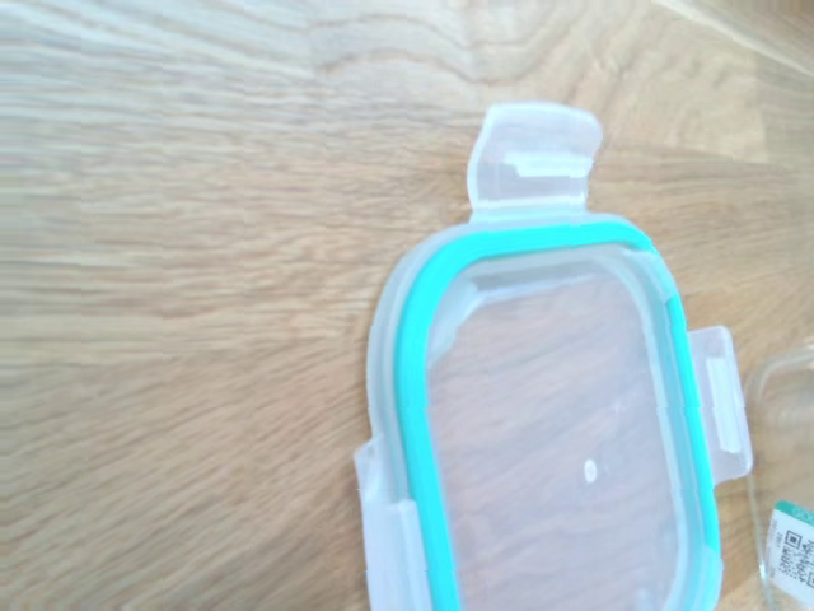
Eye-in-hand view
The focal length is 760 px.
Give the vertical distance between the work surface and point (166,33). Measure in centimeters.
0.0
